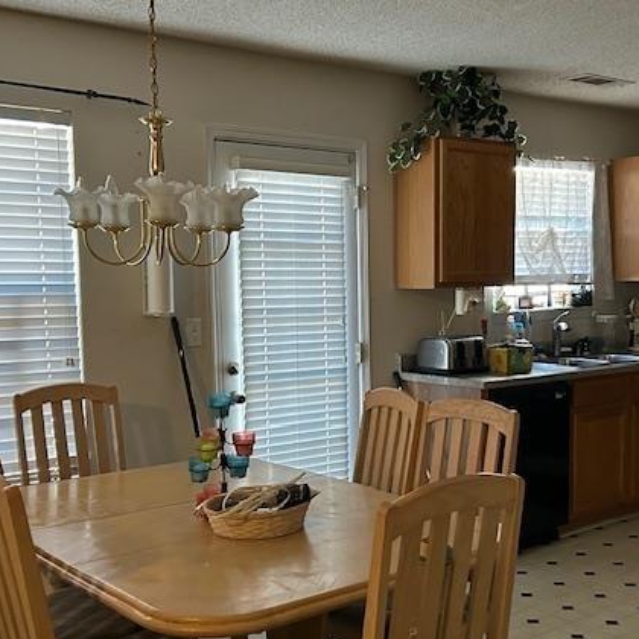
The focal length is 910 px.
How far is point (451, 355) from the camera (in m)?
4.734
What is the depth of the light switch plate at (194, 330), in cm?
408.6
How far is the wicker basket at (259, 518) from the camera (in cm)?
235.9
